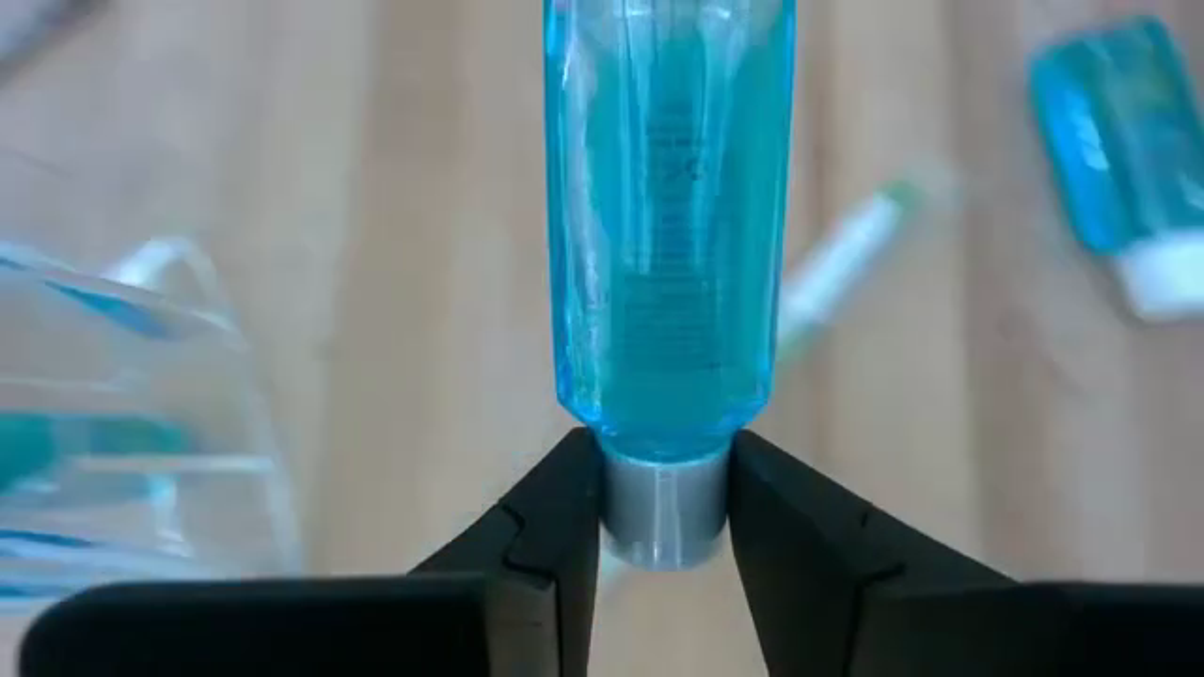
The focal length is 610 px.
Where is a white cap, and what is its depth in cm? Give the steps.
Pixel: (1159, 266)
Endpoints: (1159, 236), (1159, 322)
Span in pixels = 322 - 236 = 86 px
True span ~ 2.5 cm
Depth = focal length * true span / span in pixels = 610 * 2.5 / 86 = 17.7 cm
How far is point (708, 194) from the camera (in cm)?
7.5
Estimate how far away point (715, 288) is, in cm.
7.8
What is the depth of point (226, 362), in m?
0.258
